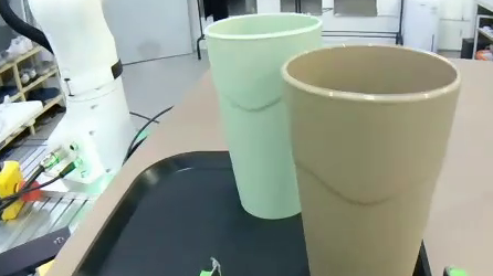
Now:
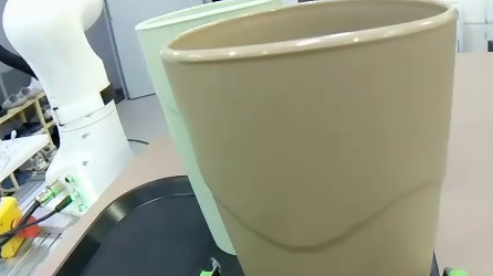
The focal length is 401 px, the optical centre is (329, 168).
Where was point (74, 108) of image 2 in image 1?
[85, 81]
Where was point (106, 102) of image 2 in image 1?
[116, 76]
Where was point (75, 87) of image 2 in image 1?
[88, 61]
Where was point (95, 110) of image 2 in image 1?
[105, 84]
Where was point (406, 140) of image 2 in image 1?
[431, 150]
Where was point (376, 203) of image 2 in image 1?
[411, 183]
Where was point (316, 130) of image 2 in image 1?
[390, 142]
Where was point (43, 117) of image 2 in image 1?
[20, 81]
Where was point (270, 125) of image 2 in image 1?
[367, 137]
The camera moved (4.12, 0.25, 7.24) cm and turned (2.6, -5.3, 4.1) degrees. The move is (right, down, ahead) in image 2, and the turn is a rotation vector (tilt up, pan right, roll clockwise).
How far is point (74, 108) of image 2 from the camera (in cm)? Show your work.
Same point in image 1: (85, 81)
Lens distortion: too large to triangulate
Depth by eye ≈ 52.0 cm
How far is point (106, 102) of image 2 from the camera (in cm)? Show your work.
Same point in image 1: (116, 76)
Lens distortion: too large to triangulate
Depth by eye ≈ 56.2 cm
